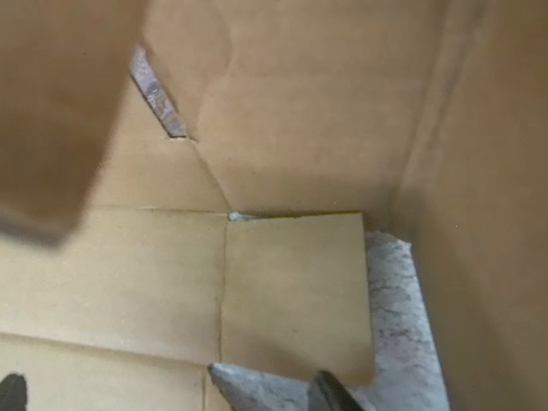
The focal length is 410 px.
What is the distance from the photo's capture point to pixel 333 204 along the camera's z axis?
0.137 m

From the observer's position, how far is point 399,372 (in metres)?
0.141

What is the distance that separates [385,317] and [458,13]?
97 millimetres

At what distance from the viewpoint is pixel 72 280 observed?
0.151 m

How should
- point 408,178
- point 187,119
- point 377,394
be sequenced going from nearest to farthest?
1. point 187,119
2. point 408,178
3. point 377,394

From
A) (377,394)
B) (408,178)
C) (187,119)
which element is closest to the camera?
(187,119)

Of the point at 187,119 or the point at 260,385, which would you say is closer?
the point at 187,119

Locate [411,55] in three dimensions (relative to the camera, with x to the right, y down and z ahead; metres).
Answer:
(0.022, -0.024, 0.075)

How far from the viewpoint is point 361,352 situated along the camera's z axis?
0.444 ft

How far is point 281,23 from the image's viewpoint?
0.223 feet

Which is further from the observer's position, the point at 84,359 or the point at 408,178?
the point at 84,359

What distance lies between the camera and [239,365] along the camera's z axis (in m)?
0.142

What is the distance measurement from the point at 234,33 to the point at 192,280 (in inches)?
3.79

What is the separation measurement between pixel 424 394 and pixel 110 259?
4.26 inches

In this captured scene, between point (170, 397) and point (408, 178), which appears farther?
point (170, 397)

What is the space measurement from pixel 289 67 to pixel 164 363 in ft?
0.359

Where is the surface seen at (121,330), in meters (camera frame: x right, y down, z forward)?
(-0.057, 0.044, 0.147)

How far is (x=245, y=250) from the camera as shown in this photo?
146mm

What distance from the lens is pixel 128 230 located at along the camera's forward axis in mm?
151

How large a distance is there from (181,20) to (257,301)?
9.7 cm

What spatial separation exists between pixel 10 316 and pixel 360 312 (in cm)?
13.2

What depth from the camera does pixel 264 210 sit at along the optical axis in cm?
14.5

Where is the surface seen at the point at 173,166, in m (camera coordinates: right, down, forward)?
(-0.031, -0.011, 0.122)
